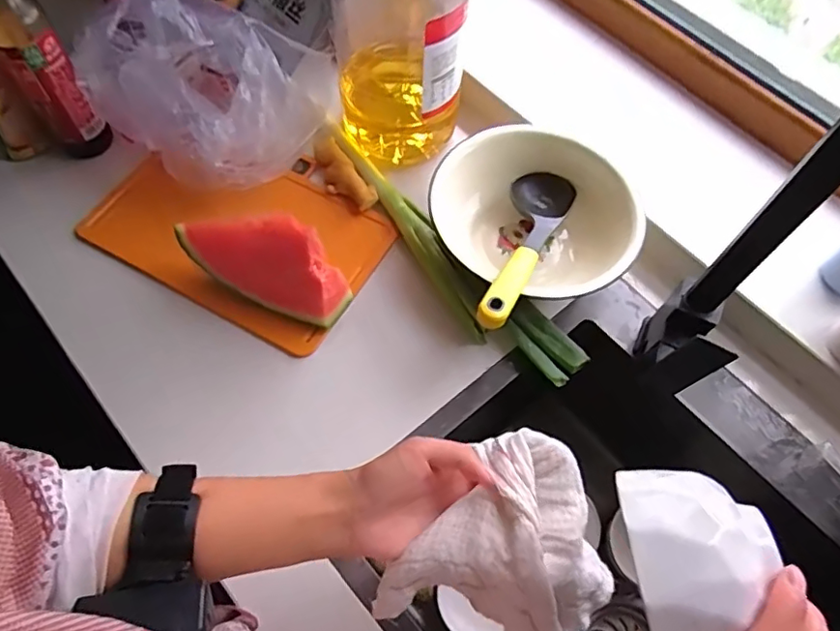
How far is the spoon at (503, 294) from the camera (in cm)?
60.0
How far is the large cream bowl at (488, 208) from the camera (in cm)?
65.1
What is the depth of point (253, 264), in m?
0.550
